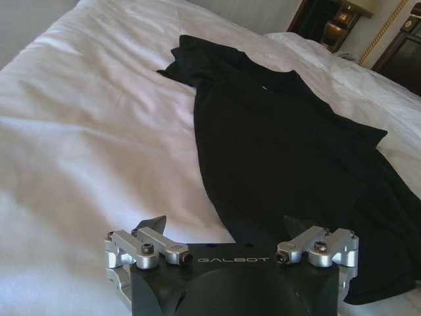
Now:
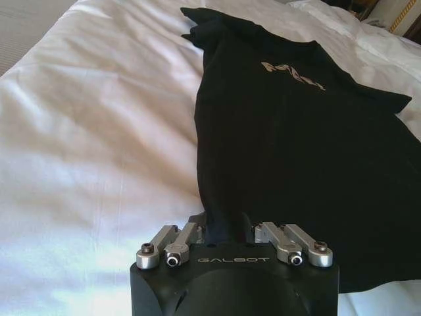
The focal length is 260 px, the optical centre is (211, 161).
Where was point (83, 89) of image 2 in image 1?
[36, 149]
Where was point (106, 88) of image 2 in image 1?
[65, 146]
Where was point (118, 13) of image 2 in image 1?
[90, 48]
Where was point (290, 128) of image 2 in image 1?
[280, 184]
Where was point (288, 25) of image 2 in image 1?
[268, 58]
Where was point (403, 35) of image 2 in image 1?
[371, 67]
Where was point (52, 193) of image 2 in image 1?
out of view
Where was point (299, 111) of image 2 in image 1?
[288, 160]
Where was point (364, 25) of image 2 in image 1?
[337, 58]
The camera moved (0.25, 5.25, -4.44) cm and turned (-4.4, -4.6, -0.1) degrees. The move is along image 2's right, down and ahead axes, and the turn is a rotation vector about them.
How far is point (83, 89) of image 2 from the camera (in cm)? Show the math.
Same point in image 1: (36, 149)
Lens distortion: small
Without the rotation = (36, 149) rotated by (4.4, 4.6, 0.1) degrees = (64, 130)
Disparity in y = 130 - 89 = 41 px
Pixels from centre = 130 - 161 = -31 px
Depth = (focal length * move down - pixels from centre * move ahead) / disparity = (260 * 5.25 - (-31) * (-4.44)) / 41 = (1365 - 137.64) / 41 = 1227.36 / 41 = 29.9 cm
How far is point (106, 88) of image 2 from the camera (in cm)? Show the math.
Same point in image 1: (65, 146)
Lens distortion: small
Without the rotation = (65, 146) rotated by (4.4, 4.6, 0.1) degrees = (90, 127)
Disparity in y = 127 - 88 = 39 px
Pixels from centre = 127 - 161 = -34 px
Depth = (focal length * move down - pixels from centre * move ahead) / disparity = (260 * 5.25 - (-34) * (-4.44)) / 39 = (1365 - 150.96) / 39 = 1214.04 / 39 = 31.1 cm
